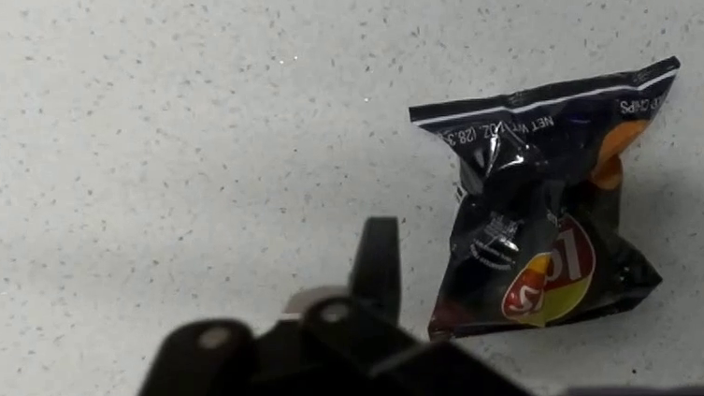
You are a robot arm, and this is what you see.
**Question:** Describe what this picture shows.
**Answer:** A dark, shiny snack bag lies upside down on a pale speckled surface, with a blurry black gripper at the bottom of the view.

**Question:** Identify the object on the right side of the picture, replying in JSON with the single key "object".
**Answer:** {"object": "bag of chips"}

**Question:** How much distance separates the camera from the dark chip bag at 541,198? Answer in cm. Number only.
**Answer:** 30.1

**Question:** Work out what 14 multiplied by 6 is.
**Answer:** 14 multiplied by 6 is 84.

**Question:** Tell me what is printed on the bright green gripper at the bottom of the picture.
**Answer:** The gripper is black, not bright green, and no printing can be made out on it.

